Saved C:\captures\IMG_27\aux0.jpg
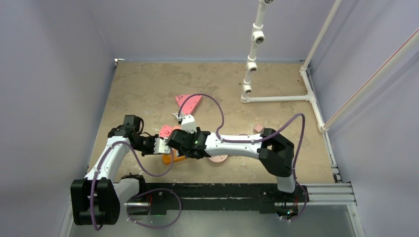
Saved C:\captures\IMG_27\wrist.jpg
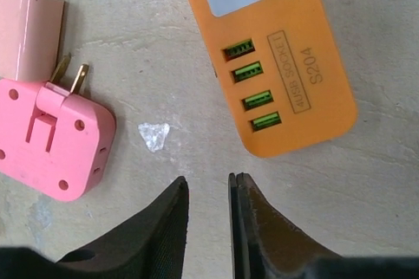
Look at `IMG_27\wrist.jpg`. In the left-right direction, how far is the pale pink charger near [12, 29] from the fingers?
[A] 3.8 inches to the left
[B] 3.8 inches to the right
A
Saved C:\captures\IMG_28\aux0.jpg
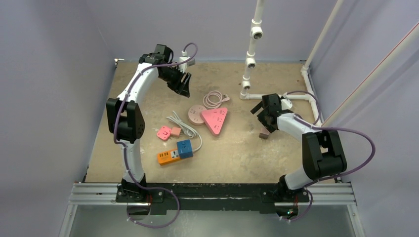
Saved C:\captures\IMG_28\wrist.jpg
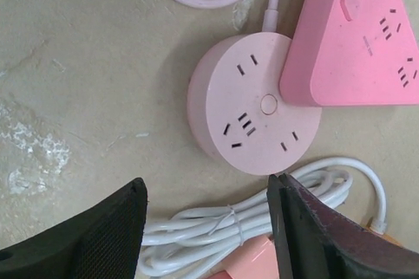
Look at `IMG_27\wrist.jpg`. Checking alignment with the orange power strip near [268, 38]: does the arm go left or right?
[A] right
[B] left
A
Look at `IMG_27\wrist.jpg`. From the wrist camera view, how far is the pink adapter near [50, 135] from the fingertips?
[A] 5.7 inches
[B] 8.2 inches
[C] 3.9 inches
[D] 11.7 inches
C
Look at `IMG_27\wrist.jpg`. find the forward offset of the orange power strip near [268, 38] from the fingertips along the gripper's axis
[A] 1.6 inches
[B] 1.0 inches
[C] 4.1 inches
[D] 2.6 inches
A
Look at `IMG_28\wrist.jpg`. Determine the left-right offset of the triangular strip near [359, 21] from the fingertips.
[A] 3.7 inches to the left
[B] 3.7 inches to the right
B
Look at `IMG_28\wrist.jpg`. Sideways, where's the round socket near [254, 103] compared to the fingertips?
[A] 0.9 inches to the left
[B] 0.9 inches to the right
B
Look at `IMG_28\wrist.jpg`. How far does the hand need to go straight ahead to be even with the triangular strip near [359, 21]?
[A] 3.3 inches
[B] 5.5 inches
B
